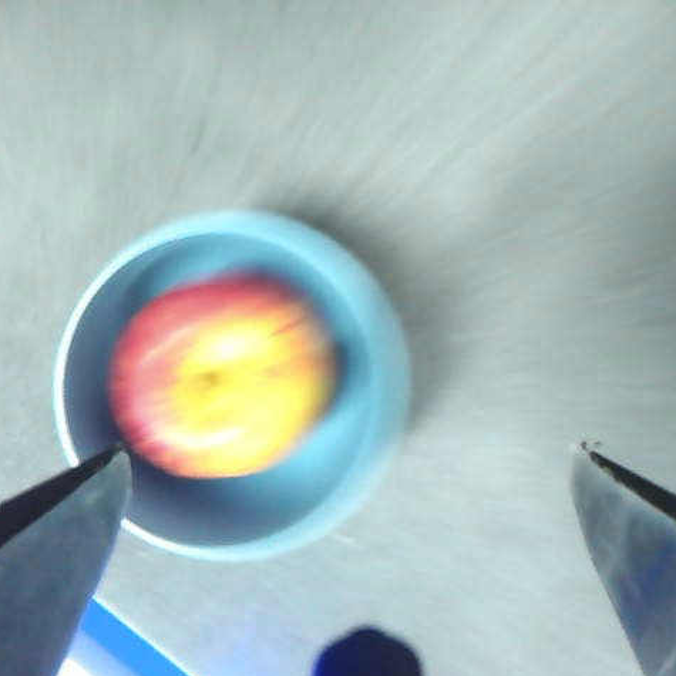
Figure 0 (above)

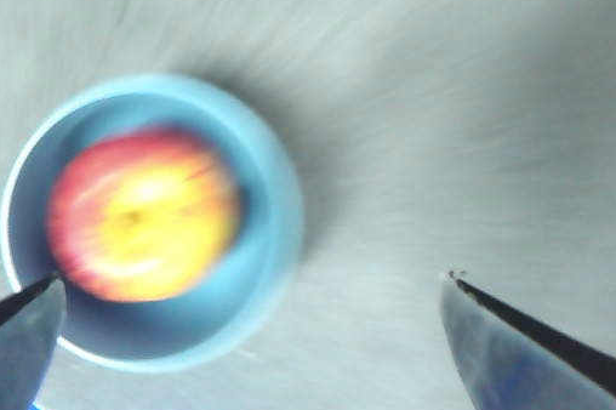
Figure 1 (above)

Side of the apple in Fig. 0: left.
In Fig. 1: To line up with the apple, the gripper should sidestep left.
